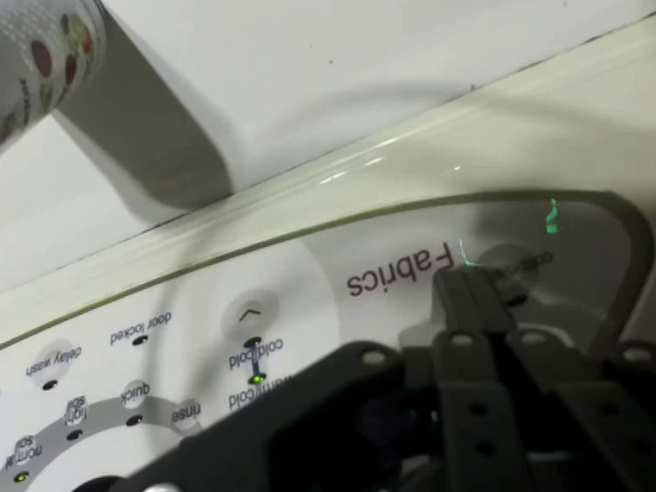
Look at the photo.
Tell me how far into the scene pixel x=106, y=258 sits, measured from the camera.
Roughly 24.7 cm from the viewpoint.
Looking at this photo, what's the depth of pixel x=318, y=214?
Close to 21.4 cm.
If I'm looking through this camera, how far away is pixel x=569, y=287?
The camera is 16.6 cm from pixel x=569, y=287.
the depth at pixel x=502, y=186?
Around 19.0 cm.
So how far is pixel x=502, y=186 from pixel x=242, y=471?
The distance is about 12.8 cm.
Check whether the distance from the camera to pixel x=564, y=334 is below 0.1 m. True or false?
false
